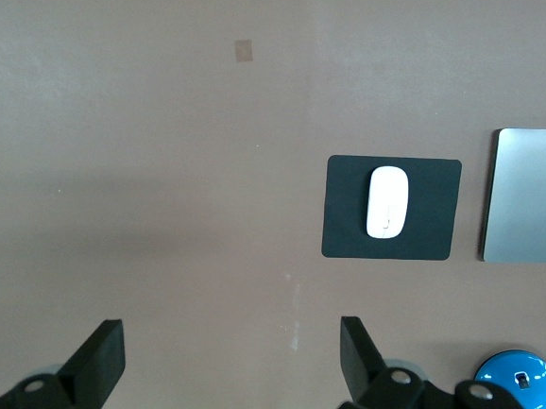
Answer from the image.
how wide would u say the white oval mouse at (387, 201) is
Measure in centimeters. 6.1
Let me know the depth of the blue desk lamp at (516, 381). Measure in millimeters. 599
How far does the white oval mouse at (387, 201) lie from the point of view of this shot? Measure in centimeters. 55.2
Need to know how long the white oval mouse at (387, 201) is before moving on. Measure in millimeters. 110
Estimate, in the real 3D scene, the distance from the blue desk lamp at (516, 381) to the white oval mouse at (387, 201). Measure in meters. 0.379
